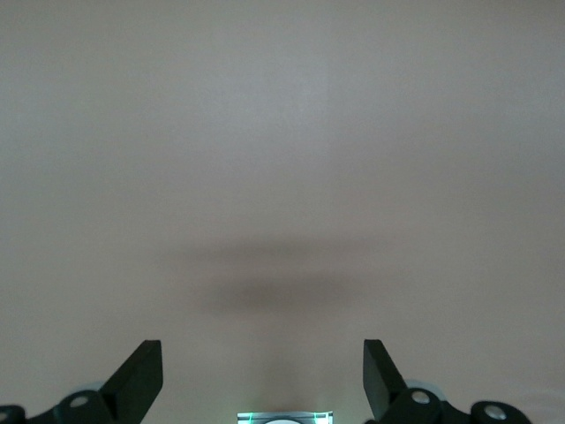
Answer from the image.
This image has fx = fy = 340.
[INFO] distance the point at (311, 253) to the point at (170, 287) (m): 0.272
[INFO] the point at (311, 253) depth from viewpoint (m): 0.635
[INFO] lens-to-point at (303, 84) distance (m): 0.585
